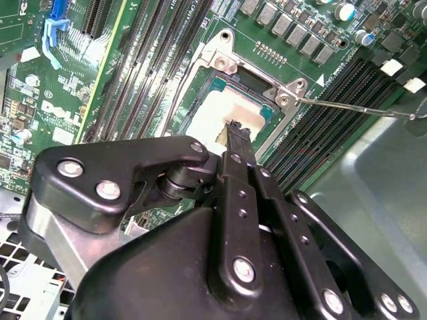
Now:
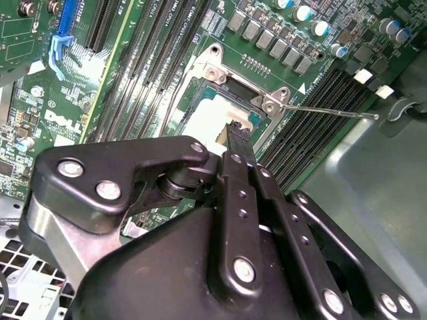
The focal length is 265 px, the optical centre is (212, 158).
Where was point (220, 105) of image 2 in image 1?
[230, 97]
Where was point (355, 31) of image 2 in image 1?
[385, 16]
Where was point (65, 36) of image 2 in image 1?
[59, 19]
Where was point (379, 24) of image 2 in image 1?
[413, 7]
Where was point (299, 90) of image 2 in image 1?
[317, 82]
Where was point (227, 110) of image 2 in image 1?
[237, 103]
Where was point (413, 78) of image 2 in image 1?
out of view
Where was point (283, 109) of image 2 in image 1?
[298, 103]
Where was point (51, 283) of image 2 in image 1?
[53, 277]
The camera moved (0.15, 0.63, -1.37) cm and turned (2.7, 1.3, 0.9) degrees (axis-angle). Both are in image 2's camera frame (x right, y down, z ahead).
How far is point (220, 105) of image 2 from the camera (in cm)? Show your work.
Same point in image 1: (230, 97)
Lens distortion: small
Without the rotation = (230, 97) rotated by (-2.7, -1.3, -0.9) degrees = (223, 110)
Disparity in y = 110 - 105 = 5 px, too small to triangulate
Depth ≈ 18.1 cm
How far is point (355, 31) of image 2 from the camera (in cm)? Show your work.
Same point in image 1: (385, 16)
Lens distortion: small
Without the rotation = (385, 16) rotated by (-2.7, -1.3, -0.9) degrees = (371, 31)
Disparity in x = 371 - 355 = 16 px
Pixels from centre = 371 - 212 = 159 px
Depth = (focal length · move right - pixels from centre · move ahead) / disparity = (265 · 0.15 - 159 · (-1.37)) / 16 = (39.75 - (-217.83)) / 16 = 257.58 / 16 = 16.1 cm
